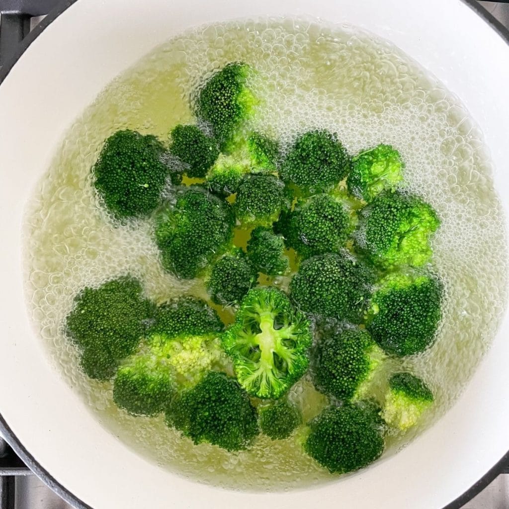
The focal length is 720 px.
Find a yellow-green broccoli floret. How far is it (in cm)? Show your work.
Position in the image: (268, 343)
Edges: (266, 288), (270, 397)
Apparent size = √((270 - 266)² + (397 - 288)²) = 109 px
Actual size ≈ 5.7 cm
Distance = focal length × actual size / apparent size = 720 × 5.7 / 109 = 37.7 cm
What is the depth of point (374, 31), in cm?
39.6
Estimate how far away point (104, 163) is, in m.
0.386
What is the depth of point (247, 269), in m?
0.384
